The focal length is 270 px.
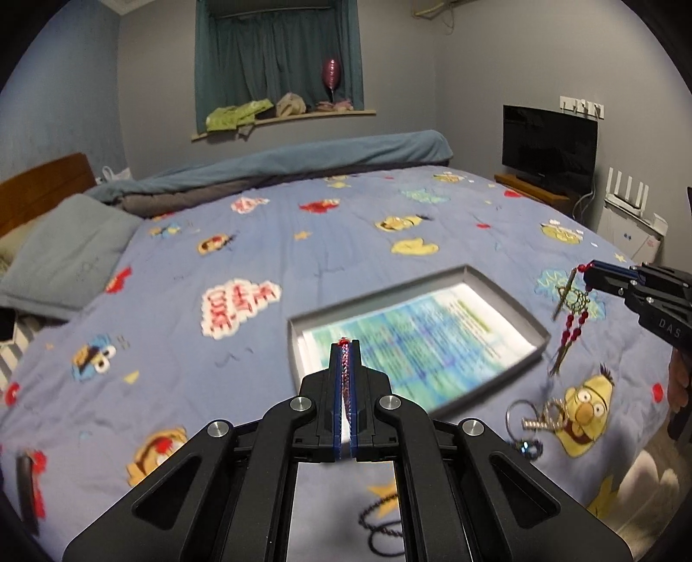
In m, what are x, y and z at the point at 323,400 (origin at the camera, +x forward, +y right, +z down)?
(0.079, -0.007, 0.036)

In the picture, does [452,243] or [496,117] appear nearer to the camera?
[452,243]

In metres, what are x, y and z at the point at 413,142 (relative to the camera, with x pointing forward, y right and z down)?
(1.169, 0.338, -0.715)

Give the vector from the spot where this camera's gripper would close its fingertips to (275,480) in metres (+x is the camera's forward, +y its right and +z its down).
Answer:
(-0.087, -0.015, 0.007)

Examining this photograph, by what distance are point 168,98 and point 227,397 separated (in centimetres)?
242.6

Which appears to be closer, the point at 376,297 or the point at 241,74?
the point at 376,297

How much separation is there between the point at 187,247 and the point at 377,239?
526mm

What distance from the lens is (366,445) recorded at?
6.1 centimetres

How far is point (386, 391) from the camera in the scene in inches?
3.20

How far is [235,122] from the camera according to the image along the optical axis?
5.640ft

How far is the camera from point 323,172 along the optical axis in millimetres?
1135

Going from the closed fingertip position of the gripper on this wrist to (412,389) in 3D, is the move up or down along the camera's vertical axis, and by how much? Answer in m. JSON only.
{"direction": "down", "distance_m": 0.081}

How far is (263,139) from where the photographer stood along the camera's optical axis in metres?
1.93

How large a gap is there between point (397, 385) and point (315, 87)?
9.877 ft

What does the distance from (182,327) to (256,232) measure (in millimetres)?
372

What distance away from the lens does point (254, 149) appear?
195.4 cm

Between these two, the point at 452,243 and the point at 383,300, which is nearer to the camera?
the point at 383,300

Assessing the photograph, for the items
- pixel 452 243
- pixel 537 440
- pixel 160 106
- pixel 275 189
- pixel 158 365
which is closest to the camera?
pixel 537 440

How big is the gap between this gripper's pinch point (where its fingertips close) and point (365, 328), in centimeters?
23.5

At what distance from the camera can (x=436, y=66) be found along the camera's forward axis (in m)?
1.84

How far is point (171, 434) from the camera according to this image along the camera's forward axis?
23.4cm

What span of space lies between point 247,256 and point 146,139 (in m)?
2.11

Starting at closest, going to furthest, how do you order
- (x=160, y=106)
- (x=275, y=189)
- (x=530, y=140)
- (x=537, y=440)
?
(x=537, y=440) → (x=275, y=189) → (x=530, y=140) → (x=160, y=106)

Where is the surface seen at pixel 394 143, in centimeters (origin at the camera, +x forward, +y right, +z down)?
(116.8, 23.9, -70.3)

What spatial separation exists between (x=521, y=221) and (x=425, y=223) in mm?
298

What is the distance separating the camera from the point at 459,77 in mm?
1649

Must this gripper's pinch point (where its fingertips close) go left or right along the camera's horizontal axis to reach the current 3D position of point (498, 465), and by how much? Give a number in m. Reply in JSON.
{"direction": "right", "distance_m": 0.038}
